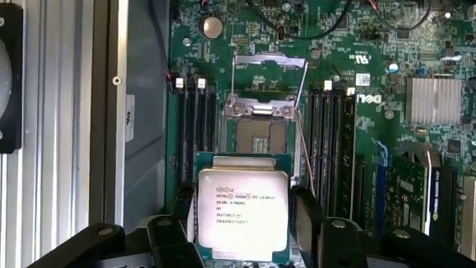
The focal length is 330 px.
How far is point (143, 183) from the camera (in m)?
0.254
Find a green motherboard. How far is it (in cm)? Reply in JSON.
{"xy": [378, 62], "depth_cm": 31.0}
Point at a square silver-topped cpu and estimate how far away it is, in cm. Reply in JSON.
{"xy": [243, 202], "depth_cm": 14.2}
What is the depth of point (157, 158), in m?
0.294
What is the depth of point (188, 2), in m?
0.320
